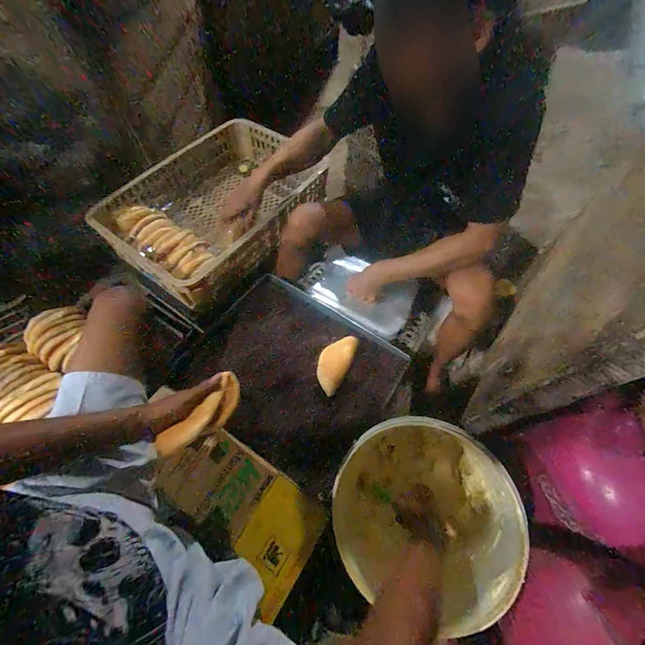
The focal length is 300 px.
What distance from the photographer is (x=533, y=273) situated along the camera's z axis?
1.06 meters

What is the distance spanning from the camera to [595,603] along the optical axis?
41.2cm

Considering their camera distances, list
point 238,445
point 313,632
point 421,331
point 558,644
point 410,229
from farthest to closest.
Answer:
1. point 410,229
2. point 421,331
3. point 238,445
4. point 313,632
5. point 558,644

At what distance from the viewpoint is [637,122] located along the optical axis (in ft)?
3.00

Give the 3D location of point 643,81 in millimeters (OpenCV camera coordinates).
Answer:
(918, -691, 871)

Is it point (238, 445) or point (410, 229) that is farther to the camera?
point (410, 229)

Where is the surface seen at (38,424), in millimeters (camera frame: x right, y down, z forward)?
(-385, 138, 413)

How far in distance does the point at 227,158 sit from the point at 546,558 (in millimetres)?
1197

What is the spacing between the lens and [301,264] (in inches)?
38.53

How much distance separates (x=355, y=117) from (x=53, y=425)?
0.87 meters

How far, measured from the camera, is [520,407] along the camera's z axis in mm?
615

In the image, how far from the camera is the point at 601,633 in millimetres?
390

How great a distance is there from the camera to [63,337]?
0.86m

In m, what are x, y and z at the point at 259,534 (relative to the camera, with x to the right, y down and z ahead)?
(-0.116, 0.388, 0.556)

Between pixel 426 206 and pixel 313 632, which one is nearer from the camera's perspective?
pixel 313 632

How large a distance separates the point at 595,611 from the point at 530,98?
1.35m

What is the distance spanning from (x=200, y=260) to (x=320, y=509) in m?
0.67

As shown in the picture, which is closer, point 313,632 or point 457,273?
point 313,632

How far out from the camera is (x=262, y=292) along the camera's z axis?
0.90 meters

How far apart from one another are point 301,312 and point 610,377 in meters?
0.64

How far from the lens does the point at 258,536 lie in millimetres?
555

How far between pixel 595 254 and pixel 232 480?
1.33 metres

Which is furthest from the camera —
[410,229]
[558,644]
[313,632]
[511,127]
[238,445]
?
[511,127]
